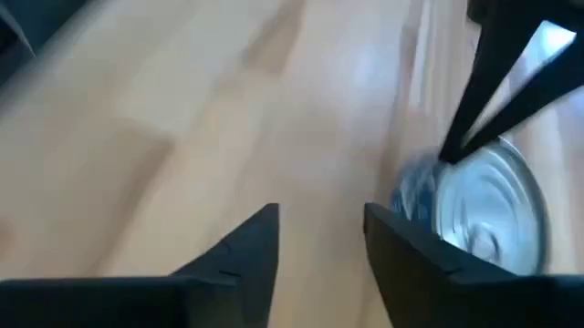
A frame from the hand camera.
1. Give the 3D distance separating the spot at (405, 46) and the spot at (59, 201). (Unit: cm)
approximately 26.4 cm
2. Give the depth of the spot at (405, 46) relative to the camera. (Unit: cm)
approximately 25.0 cm
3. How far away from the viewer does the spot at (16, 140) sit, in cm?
approximately 15.8 cm
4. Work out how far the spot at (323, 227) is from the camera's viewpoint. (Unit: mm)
approximately 170 mm
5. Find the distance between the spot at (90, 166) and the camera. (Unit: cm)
approximately 15.9 cm
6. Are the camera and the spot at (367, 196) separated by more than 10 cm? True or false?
true
